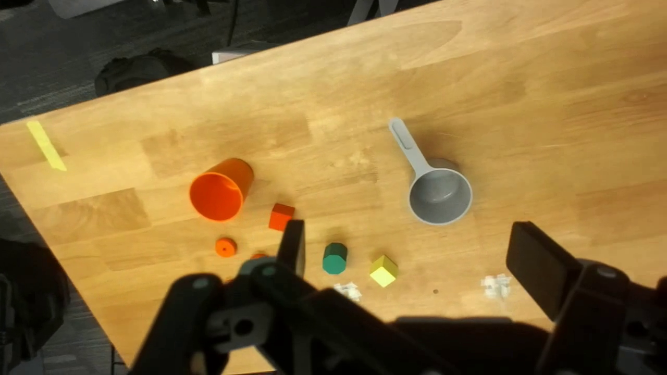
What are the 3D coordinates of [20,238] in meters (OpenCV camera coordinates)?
(-1.400, 0.219, 1.704)

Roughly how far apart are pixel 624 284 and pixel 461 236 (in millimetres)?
515

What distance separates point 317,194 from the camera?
1.985 feet

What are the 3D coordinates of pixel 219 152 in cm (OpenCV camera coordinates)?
(-18.0, -5.8, 59.3)

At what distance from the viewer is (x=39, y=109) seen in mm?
1426

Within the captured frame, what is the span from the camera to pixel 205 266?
694 millimetres

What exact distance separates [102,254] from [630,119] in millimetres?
874

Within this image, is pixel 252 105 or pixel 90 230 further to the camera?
pixel 90 230

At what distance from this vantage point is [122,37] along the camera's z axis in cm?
128.4

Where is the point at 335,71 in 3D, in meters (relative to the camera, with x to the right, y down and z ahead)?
(0.000, -0.162, 0.522)

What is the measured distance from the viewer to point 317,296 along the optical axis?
0.312 ft

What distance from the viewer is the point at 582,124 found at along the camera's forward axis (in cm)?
51.5

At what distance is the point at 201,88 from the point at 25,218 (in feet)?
5.297

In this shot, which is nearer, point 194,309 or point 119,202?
point 194,309

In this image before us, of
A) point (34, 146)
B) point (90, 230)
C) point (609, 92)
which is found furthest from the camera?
point (90, 230)

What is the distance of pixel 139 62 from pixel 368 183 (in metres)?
0.928

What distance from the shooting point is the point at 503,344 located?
0.289 feet

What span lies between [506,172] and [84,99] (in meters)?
1.460

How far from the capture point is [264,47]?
1.201 metres

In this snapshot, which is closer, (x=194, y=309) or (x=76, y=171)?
(x=194, y=309)

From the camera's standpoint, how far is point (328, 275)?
67.2 cm

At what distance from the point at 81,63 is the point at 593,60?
1506 mm

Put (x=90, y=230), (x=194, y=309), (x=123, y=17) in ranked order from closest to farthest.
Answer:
(x=194, y=309) < (x=90, y=230) < (x=123, y=17)
